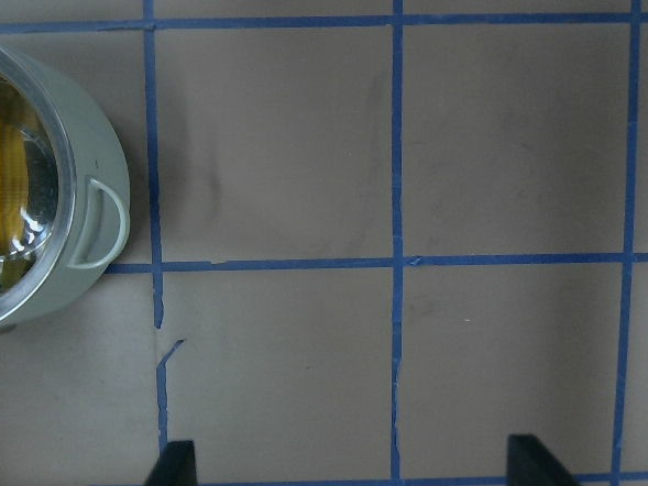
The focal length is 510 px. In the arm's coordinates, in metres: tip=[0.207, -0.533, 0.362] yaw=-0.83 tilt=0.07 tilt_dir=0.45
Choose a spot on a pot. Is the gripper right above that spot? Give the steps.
Pot: at (94, 166)
Going straight down, the gripper lands at: (318, 309)
Gap right in the picture ≈ -0.176 m
Gap up in the picture ≈ 0.130 m
Picture right, in the arm's axes = (cos(yaw), sin(yaw)) = (cos(-0.83), sin(-0.83)) = (0.675, -0.738)
Picture up, in the arm's axes = (-sin(yaw), cos(yaw)) = (0.738, 0.675)
Move = gap right × picture right + gap up × picture up = -0.176 × (0.675, -0.738) + 0.130 × (0.738, 0.675) = (-0.023, 0.218) m
Goal = tip + move = (0.207, -0.533) + (-0.023, 0.218) = (0.184, -0.315) m
Distance to move = √((-0.023)² + 0.218²) = 0.219 m
Lined up (within 0.02 m)? 0.219 ≥ 0.02, so no
